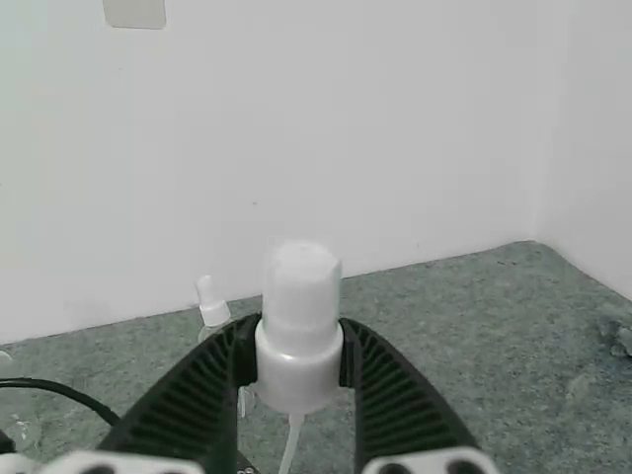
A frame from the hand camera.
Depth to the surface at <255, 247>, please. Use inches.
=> 21.3 in.
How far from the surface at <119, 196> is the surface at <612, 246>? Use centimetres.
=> 57.3 cm.
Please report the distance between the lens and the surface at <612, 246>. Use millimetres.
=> 540 mm.
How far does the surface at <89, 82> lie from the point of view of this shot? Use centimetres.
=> 42.5 cm.
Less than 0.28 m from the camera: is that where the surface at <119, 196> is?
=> No.
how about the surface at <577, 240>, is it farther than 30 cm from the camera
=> Yes.
